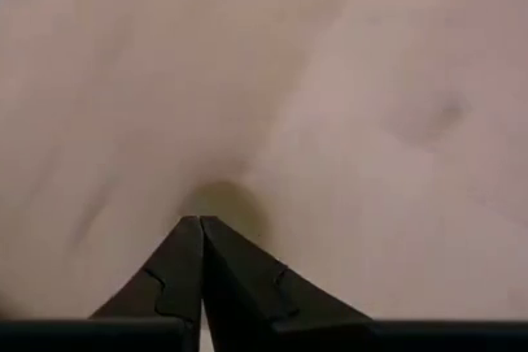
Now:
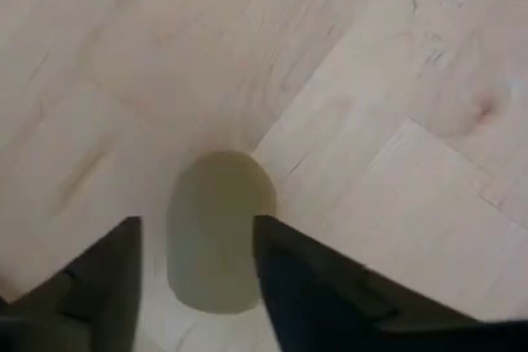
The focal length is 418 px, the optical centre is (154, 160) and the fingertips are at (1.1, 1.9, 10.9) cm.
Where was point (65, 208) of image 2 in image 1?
[79, 246]
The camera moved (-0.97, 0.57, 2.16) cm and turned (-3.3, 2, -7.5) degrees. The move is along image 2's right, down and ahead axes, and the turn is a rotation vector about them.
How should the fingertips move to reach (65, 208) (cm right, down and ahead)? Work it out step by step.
Match in image 1: (79, 246)
Lens distortion: small
Corrected for the turn = (79, 246) rotated by (3.3, -2, 7.5) degrees = (56, 210)
Disparity in x = 56 - 65 = -9 px, too small to triangulate
Depth by eye: about 23.6 cm
Right of the camera = (x - centre x) * depth / focal length = (65 - 154) * 23.6 / 418 = -5.0 cm
Down from the camera = (y - centre y) * depth / focal length = (208 - 160) * 23.6 / 418 = 2.7 cm
From the fingertips = (right, down, depth) - fingertips = (-5.0, 2.7, 23.6) - (1.1, 1.9, 10.9) = (-6.1, 0.8, 12.7) cm
Between the fingers? no
